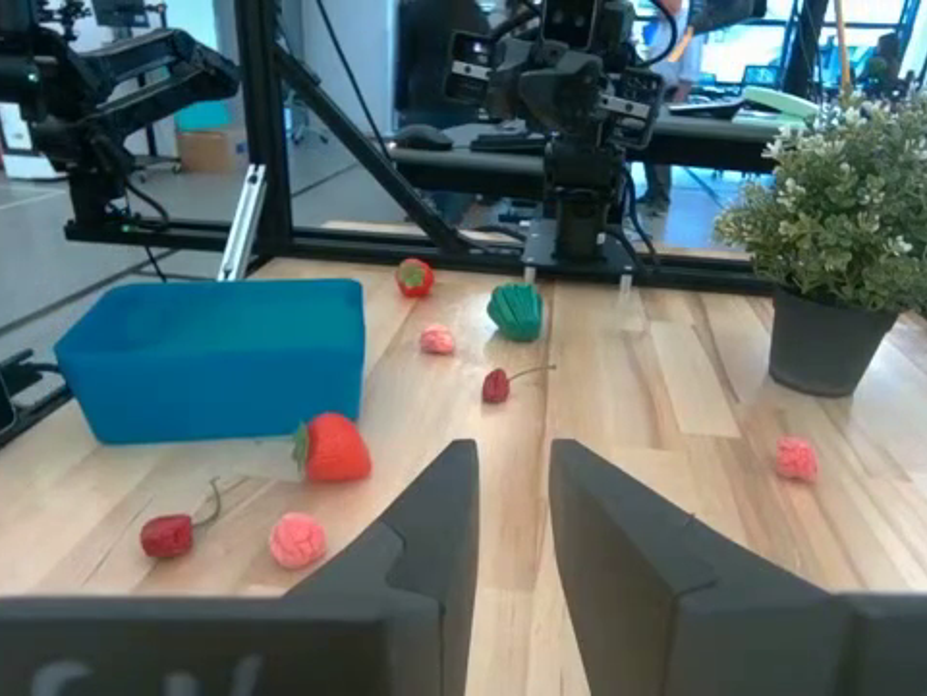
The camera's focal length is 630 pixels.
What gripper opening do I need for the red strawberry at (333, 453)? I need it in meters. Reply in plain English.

The red strawberry at (333, 453) measures 0.040 meters across.

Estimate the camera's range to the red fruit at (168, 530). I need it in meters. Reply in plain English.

The red fruit at (168, 530) is at a depth of 0.307 meters.

